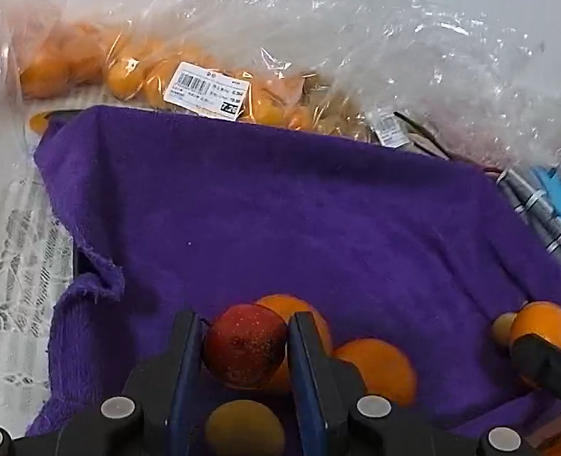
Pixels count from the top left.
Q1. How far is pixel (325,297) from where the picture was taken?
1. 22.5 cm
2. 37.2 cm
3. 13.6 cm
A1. 1

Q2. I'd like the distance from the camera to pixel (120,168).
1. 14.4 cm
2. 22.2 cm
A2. 2

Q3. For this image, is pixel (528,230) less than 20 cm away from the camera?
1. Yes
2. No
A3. 2

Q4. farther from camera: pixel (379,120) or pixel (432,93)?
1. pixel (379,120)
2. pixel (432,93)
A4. 2

